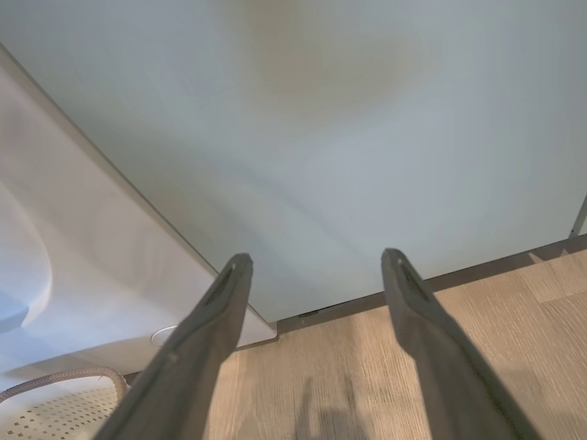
What's the depth to the washing machine near (68, 234)?
1. 11.8 inches
2. 20.1 inches
Answer: 1
Tell me the distance from the viewpoint to point (176, 67).
1. 5.6 inches
2. 11.5 inches
3. 8.0 inches
4. 3.9 inches
Answer: 3
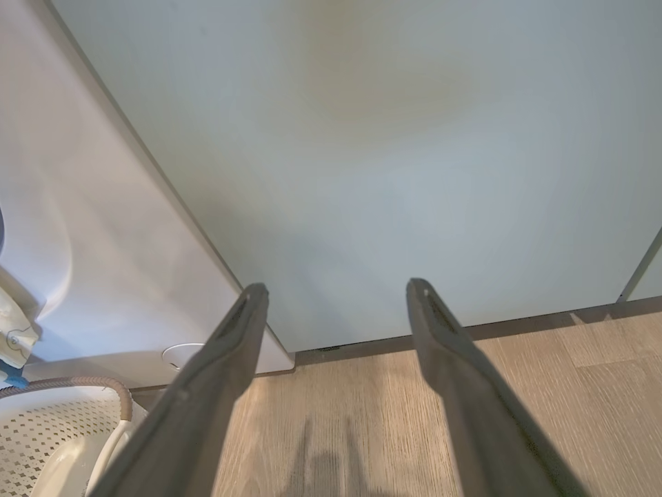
What's the depth to the washing machine near (91, 206)?
1. 16.0 inches
2. 10.6 inches
Answer: 2
Tell me the distance from the viewpoint to point (159, 195).
1. 10.4 inches
2. 28.2 inches
3. 17.1 inches
4. 46.4 inches
Answer: 1
